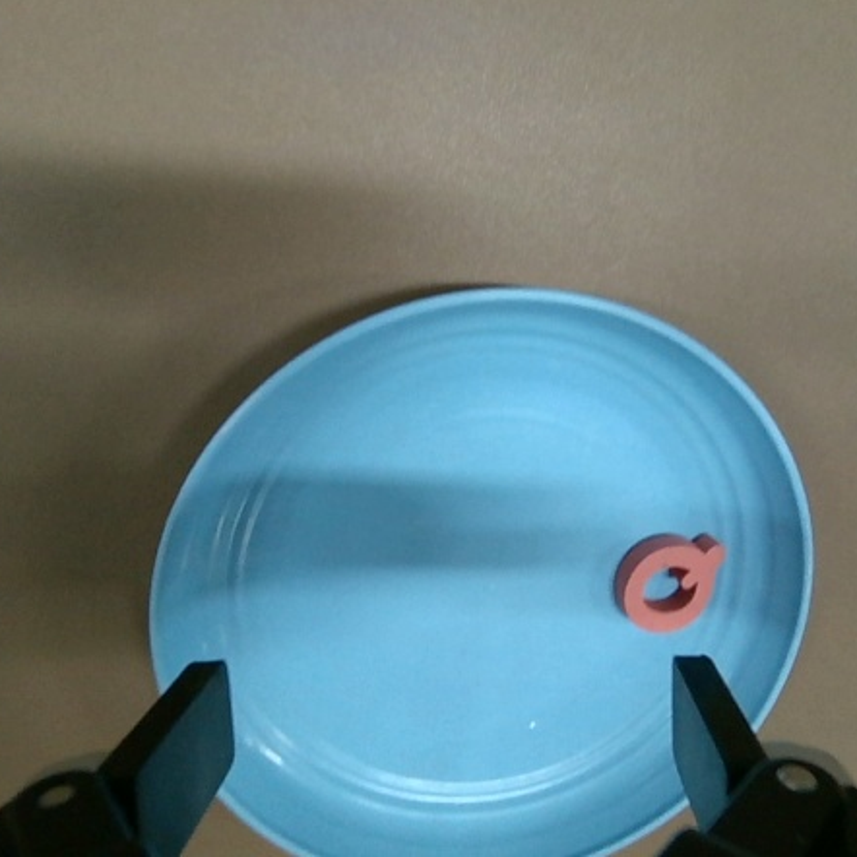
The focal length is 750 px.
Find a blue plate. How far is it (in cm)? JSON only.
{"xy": [365, 508], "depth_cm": 22.5}
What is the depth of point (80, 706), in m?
0.231
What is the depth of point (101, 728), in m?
0.234
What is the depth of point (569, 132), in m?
0.213
